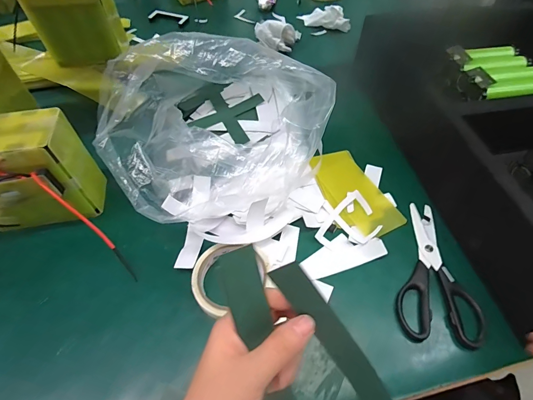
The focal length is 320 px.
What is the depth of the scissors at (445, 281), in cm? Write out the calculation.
Edge pixels: (410, 203), (481, 346)
Actual size parallel to the image plane ≈ 20.3 cm
Size in pixels = sqrt((481 - 410)^2 + (346 - 203)^2) = 160 px
Distance from the camera = focal length * actual size / size in pixels = 320 * 20.3 / 160 = 40.6 cm
